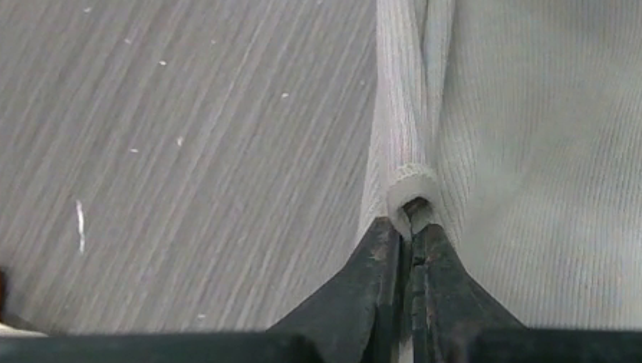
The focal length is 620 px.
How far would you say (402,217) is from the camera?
0.129 metres

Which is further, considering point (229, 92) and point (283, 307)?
point (229, 92)

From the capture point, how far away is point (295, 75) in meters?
0.268

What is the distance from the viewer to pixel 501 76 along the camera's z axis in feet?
0.649

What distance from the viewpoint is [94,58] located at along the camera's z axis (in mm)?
324

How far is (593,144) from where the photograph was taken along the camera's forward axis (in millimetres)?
193

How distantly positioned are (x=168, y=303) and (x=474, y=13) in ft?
0.559

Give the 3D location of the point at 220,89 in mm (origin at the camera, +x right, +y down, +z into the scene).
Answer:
(-43, -41, 284)

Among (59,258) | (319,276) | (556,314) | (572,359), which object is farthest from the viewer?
(59,258)

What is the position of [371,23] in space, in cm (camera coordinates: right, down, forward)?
(2.2, -6.6, 25.7)

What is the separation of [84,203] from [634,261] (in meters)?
0.239

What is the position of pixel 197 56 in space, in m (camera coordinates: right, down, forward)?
(-0.055, -0.058, 0.295)

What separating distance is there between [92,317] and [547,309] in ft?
0.647

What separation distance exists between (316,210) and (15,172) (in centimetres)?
16.9

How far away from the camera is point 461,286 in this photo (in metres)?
0.098

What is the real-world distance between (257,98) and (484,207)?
121 mm

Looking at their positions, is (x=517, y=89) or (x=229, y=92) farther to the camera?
(x=229, y=92)

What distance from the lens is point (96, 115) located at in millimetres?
314

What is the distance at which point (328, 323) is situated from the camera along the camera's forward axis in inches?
3.37

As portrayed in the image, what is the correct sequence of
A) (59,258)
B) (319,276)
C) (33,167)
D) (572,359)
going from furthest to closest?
1. (33,167)
2. (59,258)
3. (319,276)
4. (572,359)

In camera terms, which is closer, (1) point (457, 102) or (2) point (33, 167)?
(1) point (457, 102)

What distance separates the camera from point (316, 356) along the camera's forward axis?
4.2cm

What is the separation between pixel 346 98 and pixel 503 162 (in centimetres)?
7.9
